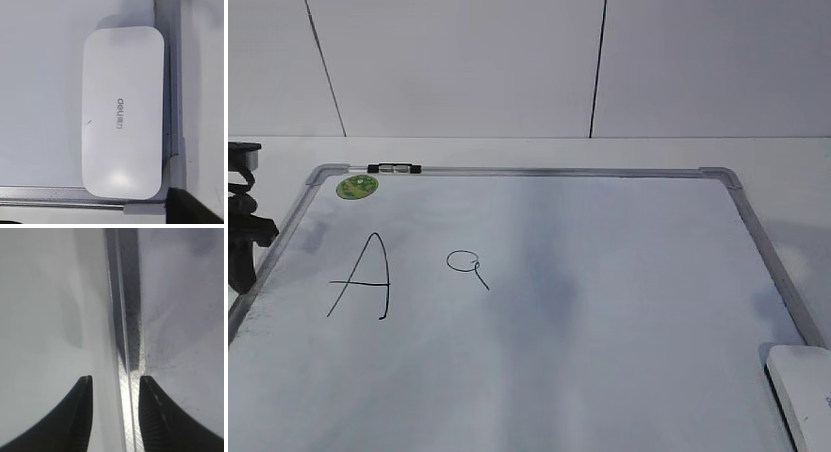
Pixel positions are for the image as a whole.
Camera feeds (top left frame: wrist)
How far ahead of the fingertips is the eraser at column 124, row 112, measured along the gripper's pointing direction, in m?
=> Around 0.16 m to go.
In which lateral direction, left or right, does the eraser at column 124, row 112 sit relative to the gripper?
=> I'd say right.
